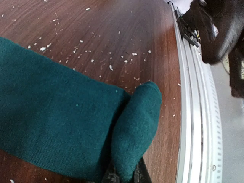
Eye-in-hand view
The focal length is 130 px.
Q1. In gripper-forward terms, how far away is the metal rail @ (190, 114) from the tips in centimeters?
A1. 8.4

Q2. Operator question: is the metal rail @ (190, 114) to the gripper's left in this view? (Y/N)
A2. N.

